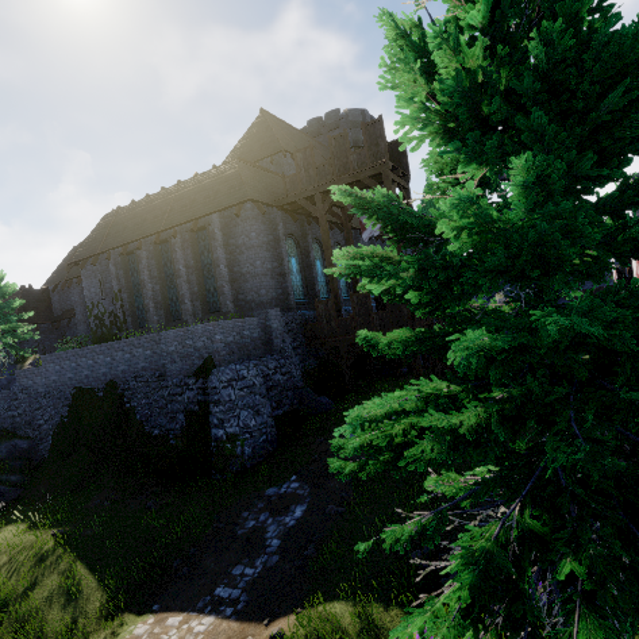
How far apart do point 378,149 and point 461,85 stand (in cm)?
1854

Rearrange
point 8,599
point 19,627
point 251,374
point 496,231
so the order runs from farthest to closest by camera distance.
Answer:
point 251,374 > point 8,599 > point 19,627 > point 496,231

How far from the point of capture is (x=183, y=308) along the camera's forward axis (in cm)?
2534

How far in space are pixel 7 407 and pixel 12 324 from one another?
246 inches

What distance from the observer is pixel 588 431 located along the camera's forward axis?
9.48 feet

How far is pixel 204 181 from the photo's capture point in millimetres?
25492

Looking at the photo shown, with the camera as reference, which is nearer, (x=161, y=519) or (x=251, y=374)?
(x=161, y=519)

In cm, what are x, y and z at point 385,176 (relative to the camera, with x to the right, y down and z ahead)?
(320, -688, 2090)

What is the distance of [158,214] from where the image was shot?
26513mm

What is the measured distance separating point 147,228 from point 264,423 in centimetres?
1529

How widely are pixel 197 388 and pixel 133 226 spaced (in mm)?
14079

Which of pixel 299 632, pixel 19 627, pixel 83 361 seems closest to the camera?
pixel 299 632

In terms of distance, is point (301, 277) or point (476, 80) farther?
point (301, 277)

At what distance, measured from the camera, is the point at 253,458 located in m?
16.6

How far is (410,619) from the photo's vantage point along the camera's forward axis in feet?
11.4

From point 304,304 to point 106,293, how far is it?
44.5 feet

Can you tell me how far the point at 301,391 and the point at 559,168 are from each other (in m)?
18.4

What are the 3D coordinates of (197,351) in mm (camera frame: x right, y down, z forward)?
(-5240, 1417, 18827)

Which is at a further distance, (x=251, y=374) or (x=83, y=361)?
(x=83, y=361)

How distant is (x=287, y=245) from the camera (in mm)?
25446

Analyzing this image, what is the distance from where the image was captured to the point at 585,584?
2.74m

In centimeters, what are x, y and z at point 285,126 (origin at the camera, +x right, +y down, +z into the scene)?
(-292, -1688, 3837)

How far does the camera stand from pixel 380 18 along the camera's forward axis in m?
4.75
